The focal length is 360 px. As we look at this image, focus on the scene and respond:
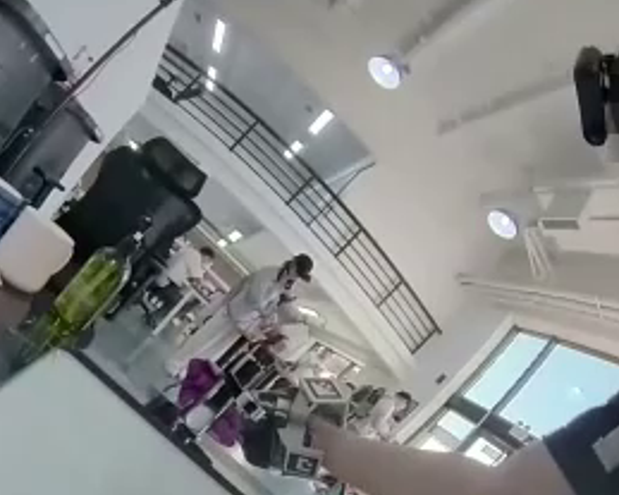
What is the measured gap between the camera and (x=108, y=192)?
62.15 inches

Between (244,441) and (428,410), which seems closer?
(244,441)

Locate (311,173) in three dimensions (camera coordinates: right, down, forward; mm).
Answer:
(58, -1167, 6274)

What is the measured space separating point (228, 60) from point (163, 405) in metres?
6.330

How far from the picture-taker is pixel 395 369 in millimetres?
6271

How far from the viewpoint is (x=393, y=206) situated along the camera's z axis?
6.378 meters

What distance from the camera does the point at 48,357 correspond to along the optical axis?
30.4cm

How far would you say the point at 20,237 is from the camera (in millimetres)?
366

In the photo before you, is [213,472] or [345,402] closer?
[213,472]

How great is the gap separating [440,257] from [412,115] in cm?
222.1

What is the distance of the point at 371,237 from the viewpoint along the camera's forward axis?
6332 millimetres

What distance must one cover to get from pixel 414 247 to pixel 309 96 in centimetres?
281.6

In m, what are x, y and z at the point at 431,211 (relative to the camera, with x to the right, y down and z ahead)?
(1.917, -0.604, 6.349)

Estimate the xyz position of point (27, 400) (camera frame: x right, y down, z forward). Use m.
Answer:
(-0.218, 0.111, 0.207)

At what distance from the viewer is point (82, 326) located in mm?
422

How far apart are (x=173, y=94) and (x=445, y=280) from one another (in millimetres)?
5323

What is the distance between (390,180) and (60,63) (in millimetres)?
5614

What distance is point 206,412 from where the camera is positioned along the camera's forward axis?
0.477 meters

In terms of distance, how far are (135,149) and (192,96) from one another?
15.737 ft

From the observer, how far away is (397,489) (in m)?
0.444

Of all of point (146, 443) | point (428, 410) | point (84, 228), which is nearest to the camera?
point (146, 443)

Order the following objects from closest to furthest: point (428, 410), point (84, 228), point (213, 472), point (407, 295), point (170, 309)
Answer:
point (213, 472) → point (84, 228) → point (170, 309) → point (428, 410) → point (407, 295)

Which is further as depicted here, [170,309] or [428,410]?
[428,410]
